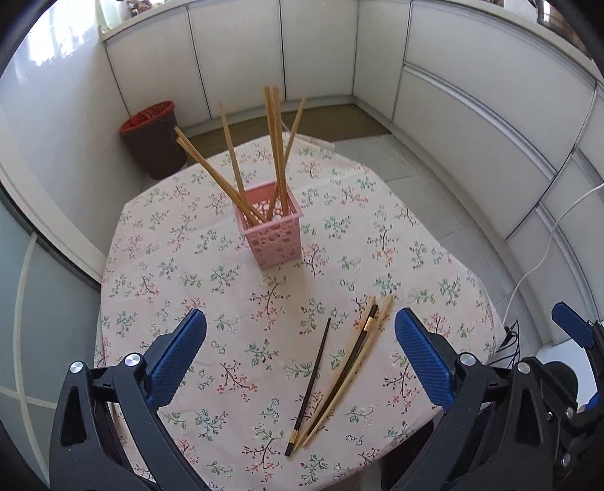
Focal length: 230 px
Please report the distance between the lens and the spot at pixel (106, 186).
57.9 centimetres.
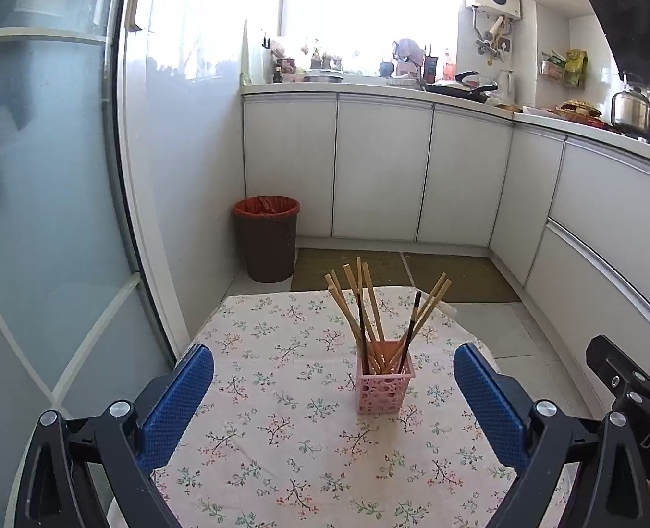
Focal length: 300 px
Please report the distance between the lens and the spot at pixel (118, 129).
30.4 centimetres.
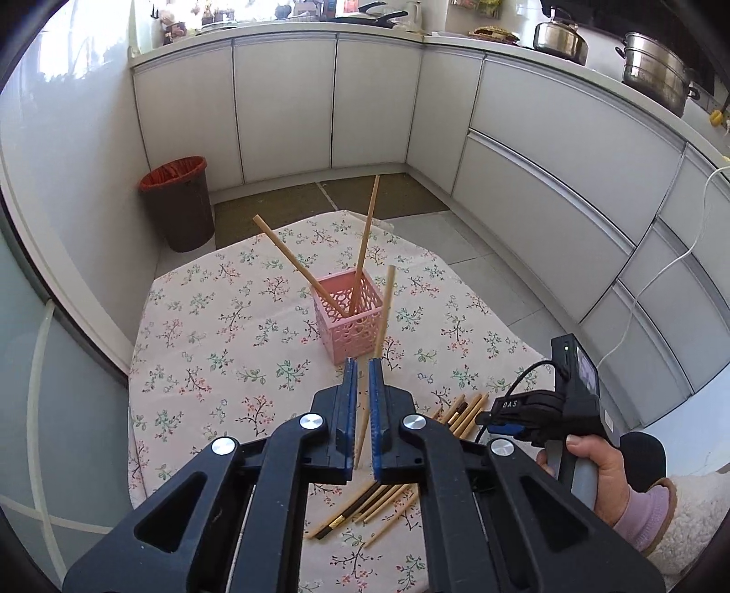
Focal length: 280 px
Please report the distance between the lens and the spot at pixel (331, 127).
105.9 centimetres.
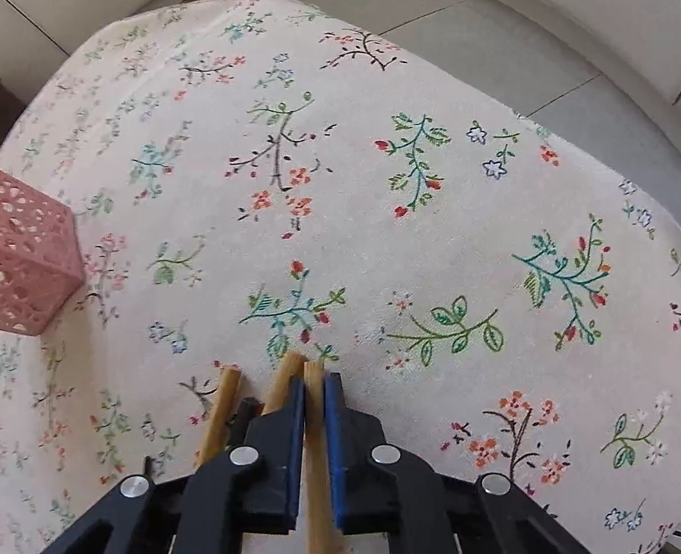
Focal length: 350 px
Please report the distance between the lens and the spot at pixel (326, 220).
14.6 centimetres.
